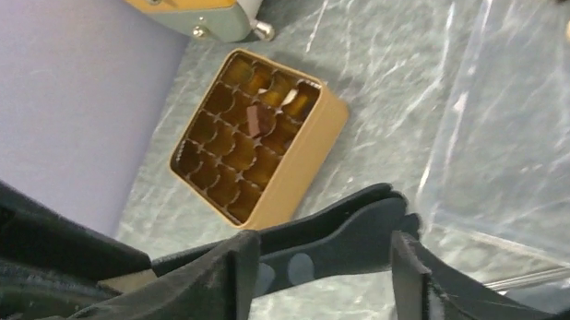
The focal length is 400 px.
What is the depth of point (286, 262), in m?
0.178
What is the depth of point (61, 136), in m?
0.572
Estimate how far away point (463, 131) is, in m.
0.385
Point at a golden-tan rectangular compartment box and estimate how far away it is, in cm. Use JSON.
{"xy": [250, 173], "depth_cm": 45.0}
